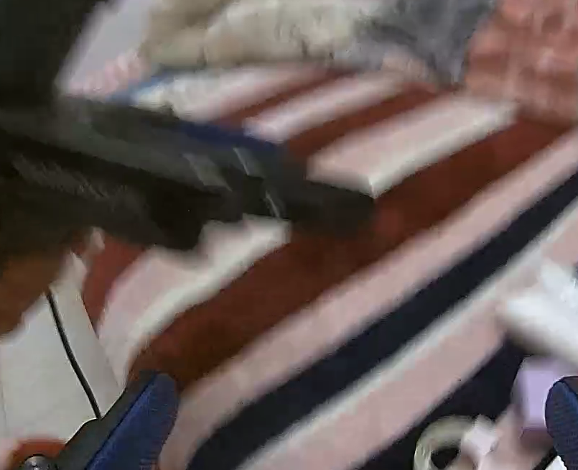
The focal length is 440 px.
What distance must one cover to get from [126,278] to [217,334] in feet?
0.39

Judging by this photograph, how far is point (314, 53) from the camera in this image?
0.63 meters

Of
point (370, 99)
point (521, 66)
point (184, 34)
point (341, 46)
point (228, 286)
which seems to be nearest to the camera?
point (228, 286)

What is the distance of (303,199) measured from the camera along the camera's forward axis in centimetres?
13.5

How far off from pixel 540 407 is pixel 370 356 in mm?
106

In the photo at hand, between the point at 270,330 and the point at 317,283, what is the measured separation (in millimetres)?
49

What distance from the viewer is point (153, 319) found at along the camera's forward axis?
0.32 metres

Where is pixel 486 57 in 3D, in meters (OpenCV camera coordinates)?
(0.236, -0.224, 0.476)

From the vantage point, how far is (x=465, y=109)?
47.7 cm

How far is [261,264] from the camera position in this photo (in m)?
0.33

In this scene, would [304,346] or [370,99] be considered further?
[370,99]

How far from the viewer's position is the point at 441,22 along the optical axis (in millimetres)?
527

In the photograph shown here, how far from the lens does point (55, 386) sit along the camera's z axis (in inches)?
36.31

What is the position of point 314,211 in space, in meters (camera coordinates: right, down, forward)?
(0.008, -0.007, 0.138)

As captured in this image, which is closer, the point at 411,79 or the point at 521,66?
the point at 521,66

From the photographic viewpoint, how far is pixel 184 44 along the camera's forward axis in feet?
2.33

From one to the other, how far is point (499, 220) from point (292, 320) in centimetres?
18.2

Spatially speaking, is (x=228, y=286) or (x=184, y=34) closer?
(x=228, y=286)

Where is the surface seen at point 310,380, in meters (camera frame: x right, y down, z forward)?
(0.011, 0.085, 0.251)

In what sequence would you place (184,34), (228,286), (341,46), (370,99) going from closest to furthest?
1. (228,286)
2. (370,99)
3. (341,46)
4. (184,34)

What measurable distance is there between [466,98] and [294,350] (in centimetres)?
39.6

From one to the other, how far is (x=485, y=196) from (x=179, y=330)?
26.8 cm

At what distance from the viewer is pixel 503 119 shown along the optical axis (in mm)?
447
